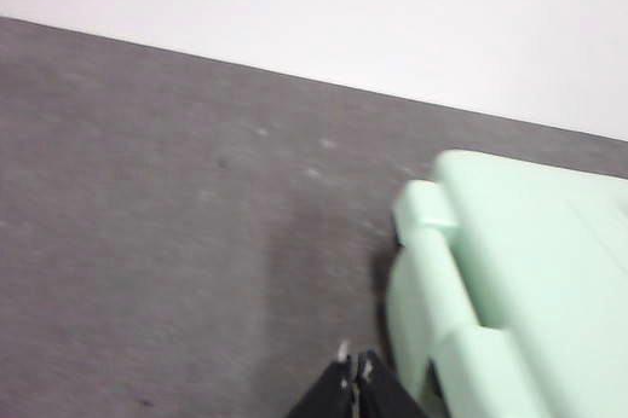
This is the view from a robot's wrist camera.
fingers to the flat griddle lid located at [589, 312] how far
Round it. Distance from the fingertips to the flat griddle lid located at [589, 312]: 14cm.
